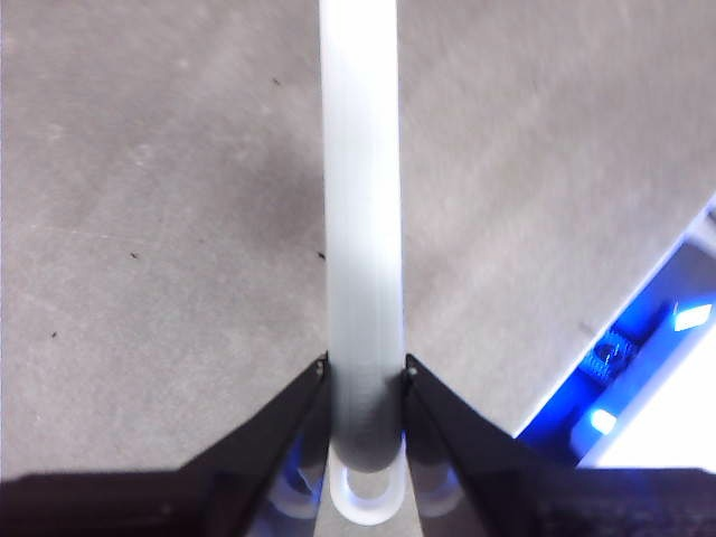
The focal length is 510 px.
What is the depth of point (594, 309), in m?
0.28
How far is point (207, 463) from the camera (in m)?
0.08
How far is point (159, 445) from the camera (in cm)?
30.9
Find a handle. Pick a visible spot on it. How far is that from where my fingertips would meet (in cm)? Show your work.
Where the fingertips would meet: pixel (366, 371), depth ≈ 13.3 cm
Handle: pixel (361, 201), depth ≈ 11.2 cm
Ahead = object depth − fingertip depth = 11.2 − 13.3 = -2.1 cm
Right of the fingertips ≈ -0.1 cm
Down from the fingertips ≈ -4.2 cm
Total distance = √(ahead² + right² + down²) = √((-2.1)² + (-0.1)² + (-4.2)²) = 4.7 cm
